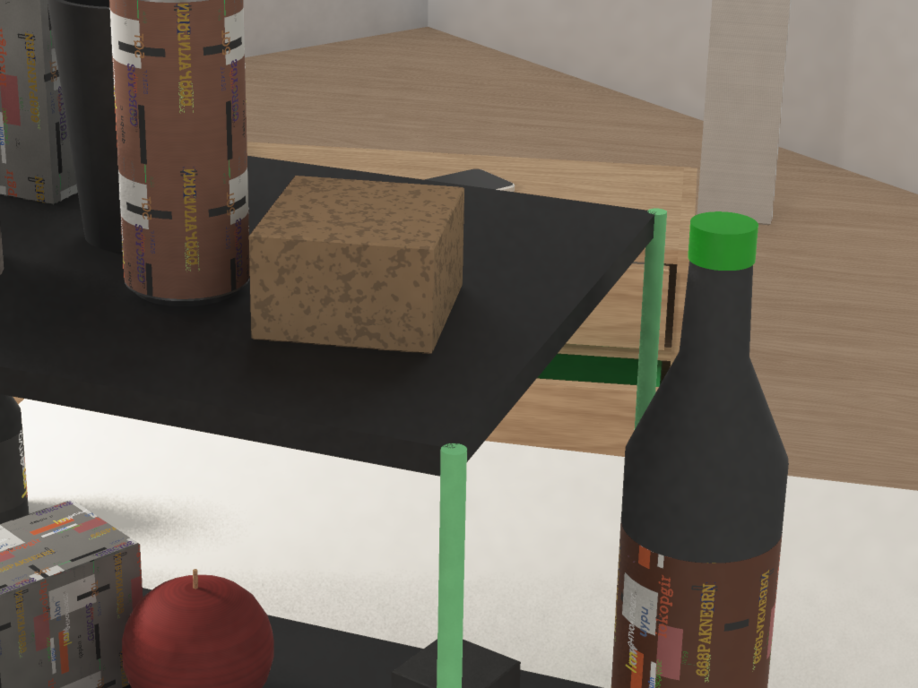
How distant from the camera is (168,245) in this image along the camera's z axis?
801 millimetres

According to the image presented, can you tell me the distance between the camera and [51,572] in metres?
0.99

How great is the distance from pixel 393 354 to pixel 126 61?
0.16 m

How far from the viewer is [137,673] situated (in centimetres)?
98.3

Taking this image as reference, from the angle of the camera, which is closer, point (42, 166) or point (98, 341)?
point (98, 341)

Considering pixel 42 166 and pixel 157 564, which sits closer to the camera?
pixel 42 166

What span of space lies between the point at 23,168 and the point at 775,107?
269.6 cm

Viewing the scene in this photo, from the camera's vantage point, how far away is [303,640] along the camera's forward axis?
1.09 metres

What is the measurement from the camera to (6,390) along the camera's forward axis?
29.91 inches

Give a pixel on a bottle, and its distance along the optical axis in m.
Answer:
(703, 492), 0.881 m

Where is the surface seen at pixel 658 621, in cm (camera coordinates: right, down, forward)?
(9.3, 12.9, 91.4)

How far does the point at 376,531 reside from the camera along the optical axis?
122.7 centimetres

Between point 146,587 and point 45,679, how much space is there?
163 millimetres

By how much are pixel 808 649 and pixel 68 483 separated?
489 millimetres

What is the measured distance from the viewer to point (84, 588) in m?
1.00

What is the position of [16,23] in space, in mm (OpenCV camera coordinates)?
(-203, -147, 901)

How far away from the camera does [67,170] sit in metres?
0.93

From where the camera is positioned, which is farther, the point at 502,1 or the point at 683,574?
the point at 502,1
